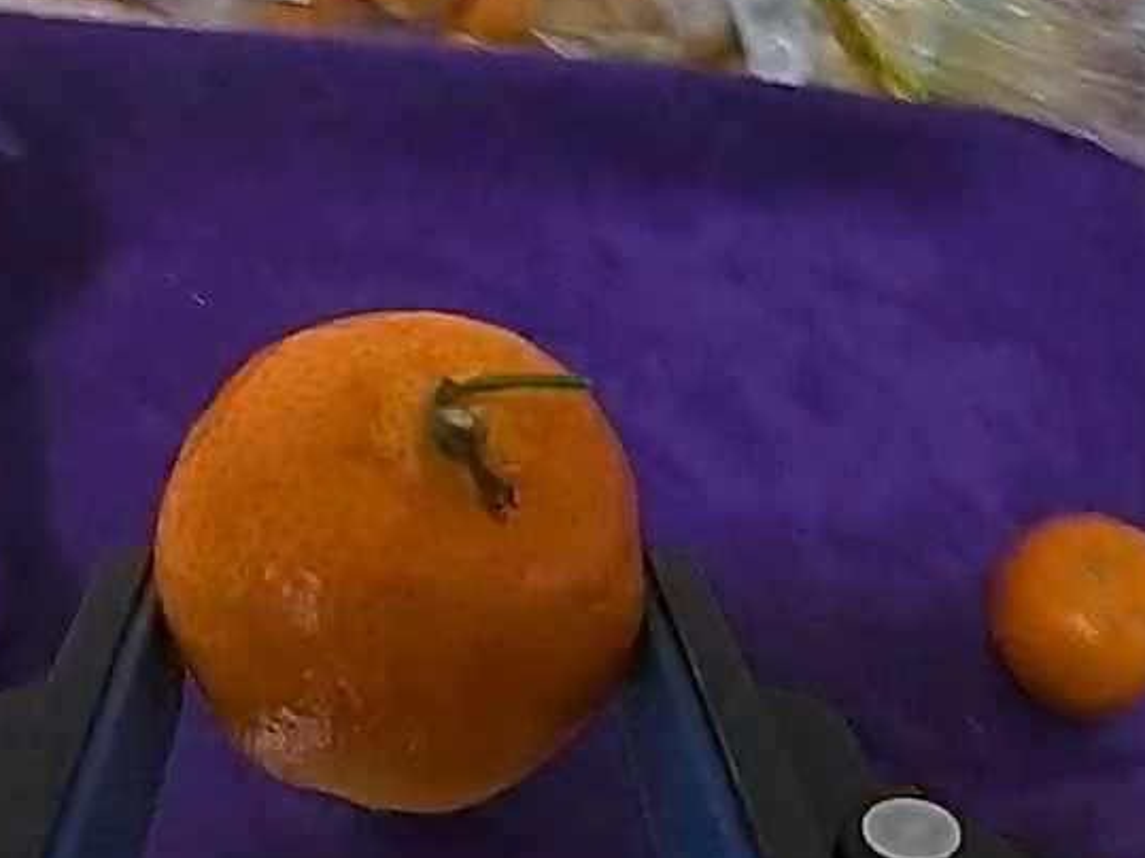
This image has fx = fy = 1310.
1. Give me the direct distance from the purple towel @ <629, 247> to the smaller loose mandarin @ <1090, 614>.
a) 46.7cm b) 26.0cm c) 14.5cm
c
2. How far apart, point to point, are the brittle green stem @ <455, 419> and the stemmed mandarin @ <400, 559>?
1.2cm
3. Pick the farther one: the purple towel @ <629, 247> or the smaller loose mandarin @ <1090, 614>.
a) the smaller loose mandarin b) the purple towel
b
